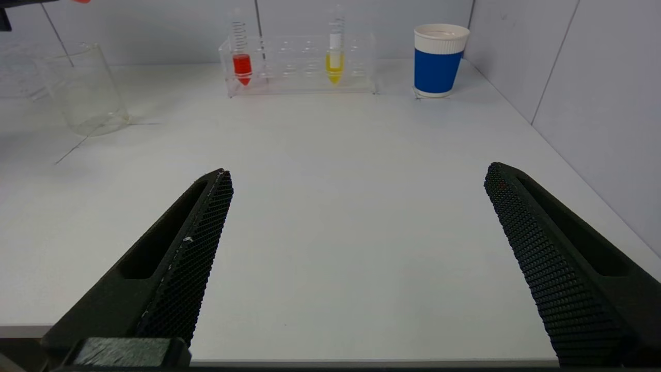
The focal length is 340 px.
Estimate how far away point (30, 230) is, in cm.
30.9
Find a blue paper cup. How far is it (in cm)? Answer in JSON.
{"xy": [441, 37], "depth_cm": 45.3}
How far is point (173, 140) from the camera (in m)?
0.433
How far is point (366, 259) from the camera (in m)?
0.273
